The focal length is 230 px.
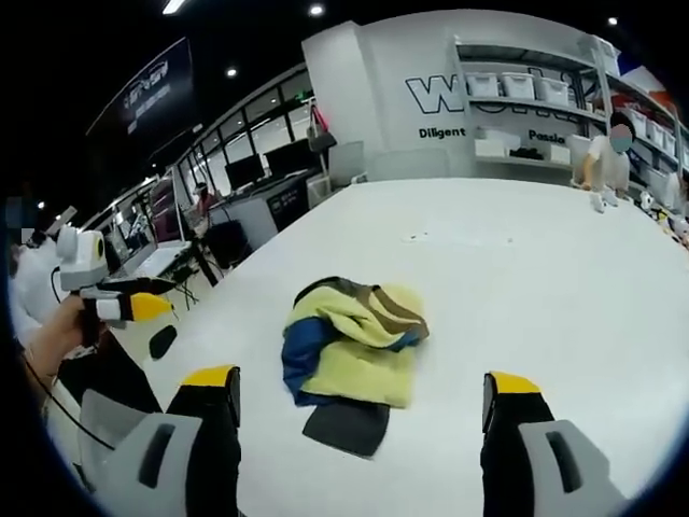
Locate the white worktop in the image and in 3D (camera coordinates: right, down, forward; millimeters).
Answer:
[538, 269], at (341, 2, 324)

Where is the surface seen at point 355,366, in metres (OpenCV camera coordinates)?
(0.000, 0.117, 0.253)

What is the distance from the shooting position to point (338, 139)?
2.33 meters

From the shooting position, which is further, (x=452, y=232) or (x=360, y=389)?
(x=452, y=232)

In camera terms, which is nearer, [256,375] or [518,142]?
[256,375]

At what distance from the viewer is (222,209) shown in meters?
2.28

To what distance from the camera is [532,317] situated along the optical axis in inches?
9.99

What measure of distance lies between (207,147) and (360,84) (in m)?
4.21

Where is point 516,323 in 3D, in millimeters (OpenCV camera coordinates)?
(226, 78, 257)

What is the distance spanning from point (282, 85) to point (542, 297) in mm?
4203

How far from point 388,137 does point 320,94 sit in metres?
0.98

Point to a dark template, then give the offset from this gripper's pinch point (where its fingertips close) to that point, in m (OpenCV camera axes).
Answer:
(345, 427), offset (-0.024, 0.118, 0.077)

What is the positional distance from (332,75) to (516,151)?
6.901 ft

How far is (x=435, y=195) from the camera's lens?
75.2 cm

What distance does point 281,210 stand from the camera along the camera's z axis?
7.115 ft

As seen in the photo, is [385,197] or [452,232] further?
[385,197]

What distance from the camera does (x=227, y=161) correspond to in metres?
3.98

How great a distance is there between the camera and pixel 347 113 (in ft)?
6.95

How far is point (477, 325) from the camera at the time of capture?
0.908 ft
